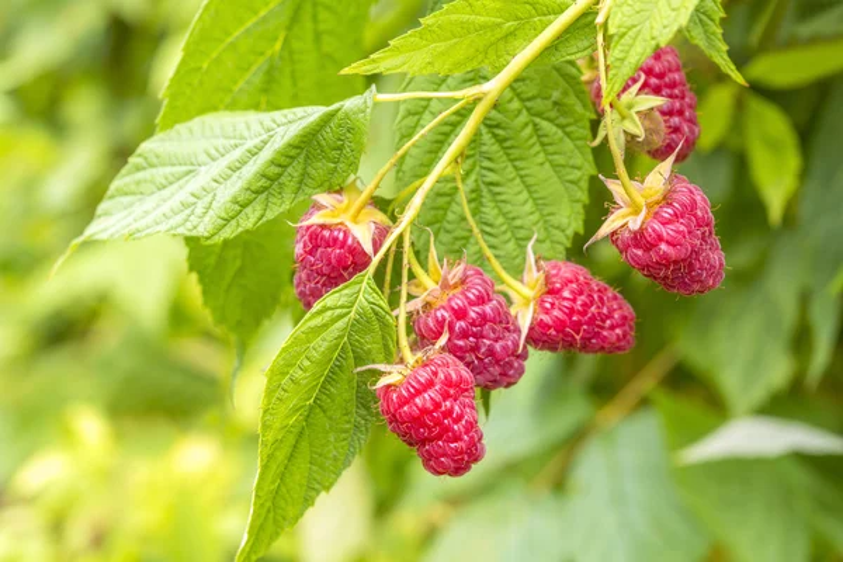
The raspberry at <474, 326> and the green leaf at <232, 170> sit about 5 cm from each other.
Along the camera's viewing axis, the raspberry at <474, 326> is 25 cm out.
